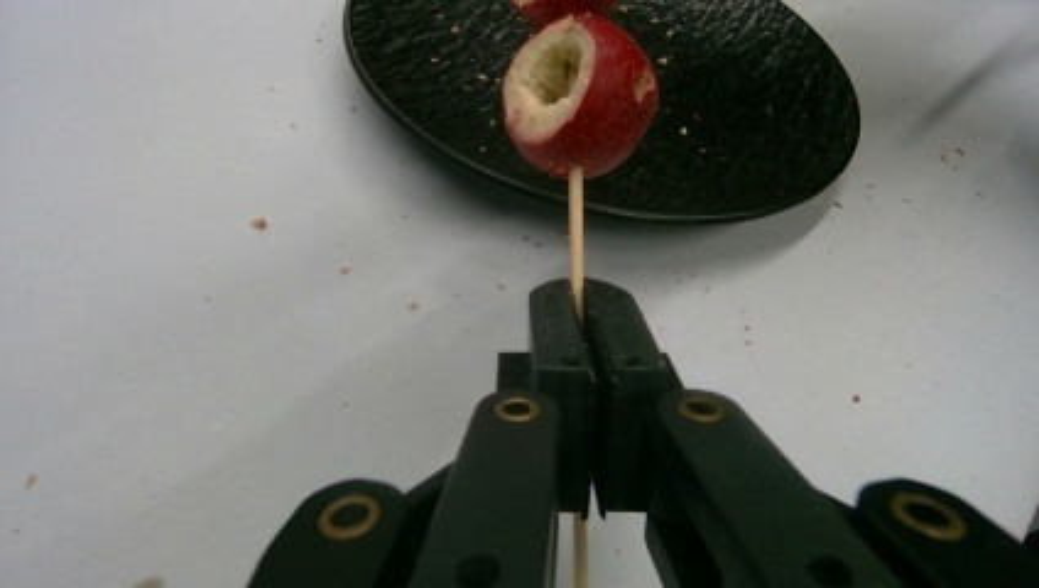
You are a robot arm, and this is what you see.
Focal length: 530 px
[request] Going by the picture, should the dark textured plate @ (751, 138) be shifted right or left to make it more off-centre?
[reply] right
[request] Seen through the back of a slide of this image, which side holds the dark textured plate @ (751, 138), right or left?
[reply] left
